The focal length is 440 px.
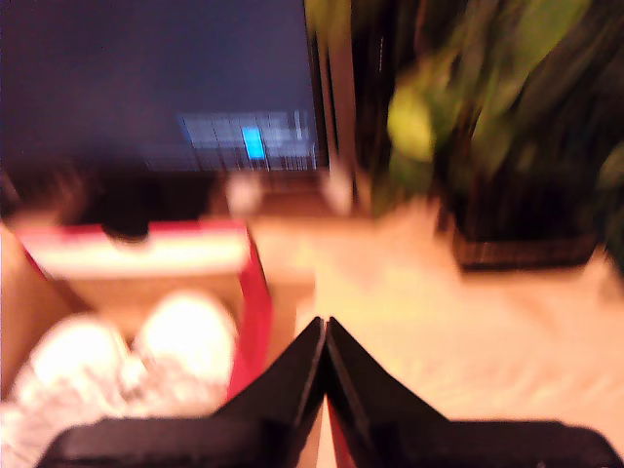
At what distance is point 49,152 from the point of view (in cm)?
45.2

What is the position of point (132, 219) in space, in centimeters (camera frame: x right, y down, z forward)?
(-23.7, -1.8, 56.9)

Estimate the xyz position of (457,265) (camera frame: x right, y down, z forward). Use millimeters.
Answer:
(143, 32, 453)

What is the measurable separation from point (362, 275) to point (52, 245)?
285 millimetres

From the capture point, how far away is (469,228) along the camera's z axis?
0.449m

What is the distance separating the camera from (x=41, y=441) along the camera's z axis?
0.835ft

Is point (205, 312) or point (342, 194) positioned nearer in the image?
point (205, 312)

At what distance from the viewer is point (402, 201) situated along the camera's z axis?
21.04 inches

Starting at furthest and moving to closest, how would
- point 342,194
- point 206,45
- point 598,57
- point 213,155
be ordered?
point 342,194 → point 213,155 → point 206,45 → point 598,57

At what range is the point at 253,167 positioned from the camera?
1.379 feet

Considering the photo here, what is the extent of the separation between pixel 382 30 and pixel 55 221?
1.577 feet

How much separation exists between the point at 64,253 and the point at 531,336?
410 millimetres

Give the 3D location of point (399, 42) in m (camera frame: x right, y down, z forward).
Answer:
(0.075, -0.177, 0.411)

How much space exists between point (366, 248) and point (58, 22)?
350mm

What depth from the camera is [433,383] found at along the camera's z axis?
362mm

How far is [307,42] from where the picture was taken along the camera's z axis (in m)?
0.343

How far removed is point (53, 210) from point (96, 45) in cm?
32.9

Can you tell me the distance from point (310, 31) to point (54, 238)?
27.6 centimetres

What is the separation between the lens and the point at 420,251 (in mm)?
475

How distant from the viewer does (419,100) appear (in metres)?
0.355

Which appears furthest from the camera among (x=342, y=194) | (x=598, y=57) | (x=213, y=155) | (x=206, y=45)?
(x=342, y=194)

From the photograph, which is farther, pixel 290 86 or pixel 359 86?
pixel 359 86

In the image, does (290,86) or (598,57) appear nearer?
(598,57)
